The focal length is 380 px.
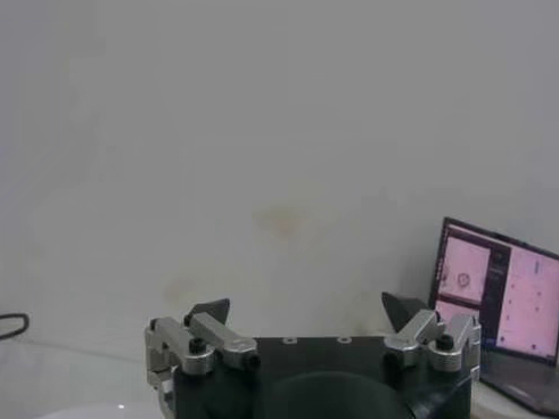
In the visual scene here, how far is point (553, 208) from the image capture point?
884 mm

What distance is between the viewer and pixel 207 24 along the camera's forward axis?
2.460 ft

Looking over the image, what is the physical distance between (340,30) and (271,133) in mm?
274

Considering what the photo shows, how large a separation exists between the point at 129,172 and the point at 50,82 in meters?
0.207

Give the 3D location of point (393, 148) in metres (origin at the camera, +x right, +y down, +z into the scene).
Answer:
(0.248, -0.132, 0.810)

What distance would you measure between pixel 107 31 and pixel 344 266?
25.48 inches

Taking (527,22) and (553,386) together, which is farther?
(527,22)

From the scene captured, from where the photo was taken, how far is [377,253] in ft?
2.613

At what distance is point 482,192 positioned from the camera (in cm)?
84.8

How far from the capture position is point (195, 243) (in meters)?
0.727

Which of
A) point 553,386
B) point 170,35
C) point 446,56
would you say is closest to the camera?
point 553,386

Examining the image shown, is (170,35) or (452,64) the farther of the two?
(452,64)

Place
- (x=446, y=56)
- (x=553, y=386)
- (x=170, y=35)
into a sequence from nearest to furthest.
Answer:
(x=553, y=386) → (x=170, y=35) → (x=446, y=56)

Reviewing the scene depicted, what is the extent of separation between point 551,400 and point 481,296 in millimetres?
254

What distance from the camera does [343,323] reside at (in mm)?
778

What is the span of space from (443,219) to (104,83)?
2.453ft

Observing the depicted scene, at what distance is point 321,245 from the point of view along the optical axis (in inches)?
30.46

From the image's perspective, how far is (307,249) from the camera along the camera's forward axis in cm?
76.7

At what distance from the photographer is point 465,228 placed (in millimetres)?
759

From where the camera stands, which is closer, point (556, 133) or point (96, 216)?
point (96, 216)

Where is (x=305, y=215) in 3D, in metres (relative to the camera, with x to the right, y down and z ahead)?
(0.054, 0.013, 0.769)

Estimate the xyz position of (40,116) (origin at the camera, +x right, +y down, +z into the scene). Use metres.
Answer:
(-0.424, -0.164, 0.677)

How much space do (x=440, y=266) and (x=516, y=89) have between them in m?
0.489
